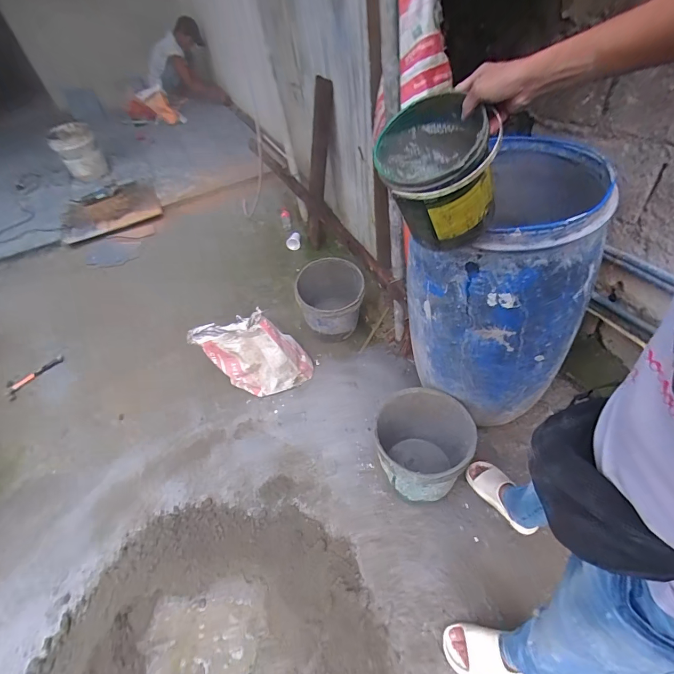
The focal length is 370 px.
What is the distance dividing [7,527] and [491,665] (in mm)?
1719

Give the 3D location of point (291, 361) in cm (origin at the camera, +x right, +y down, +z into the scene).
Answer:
(-18.9, 10.3, 151.8)

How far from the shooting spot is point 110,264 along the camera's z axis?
237.1 centimetres

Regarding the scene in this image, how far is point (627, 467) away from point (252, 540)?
3.757 feet

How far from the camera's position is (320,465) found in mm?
1423

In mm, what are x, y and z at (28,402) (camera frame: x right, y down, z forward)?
(-1417, 300, 1680)

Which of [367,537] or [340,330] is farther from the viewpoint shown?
[340,330]

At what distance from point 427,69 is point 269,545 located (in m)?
1.553

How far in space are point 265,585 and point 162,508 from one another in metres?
0.516

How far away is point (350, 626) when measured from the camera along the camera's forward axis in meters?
1.037

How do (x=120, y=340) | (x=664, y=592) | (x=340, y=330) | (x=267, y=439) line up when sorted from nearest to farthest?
1. (x=664, y=592)
2. (x=267, y=439)
3. (x=340, y=330)
4. (x=120, y=340)

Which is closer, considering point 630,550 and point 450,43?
point 630,550

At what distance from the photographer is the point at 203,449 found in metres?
1.527

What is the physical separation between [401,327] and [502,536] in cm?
86.5

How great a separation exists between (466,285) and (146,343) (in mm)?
1641

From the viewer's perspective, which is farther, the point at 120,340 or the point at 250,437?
the point at 120,340

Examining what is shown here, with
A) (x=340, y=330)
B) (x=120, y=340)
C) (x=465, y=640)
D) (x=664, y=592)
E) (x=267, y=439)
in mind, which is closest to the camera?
(x=664, y=592)

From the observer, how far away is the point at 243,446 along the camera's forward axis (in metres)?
1.502

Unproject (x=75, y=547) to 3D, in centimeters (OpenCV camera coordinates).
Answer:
(-94.3, 76.0, 131.8)

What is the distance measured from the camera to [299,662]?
958 mm

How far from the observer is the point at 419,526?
3.997ft

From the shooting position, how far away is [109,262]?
2.362 meters

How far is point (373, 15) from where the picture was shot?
1.053 metres
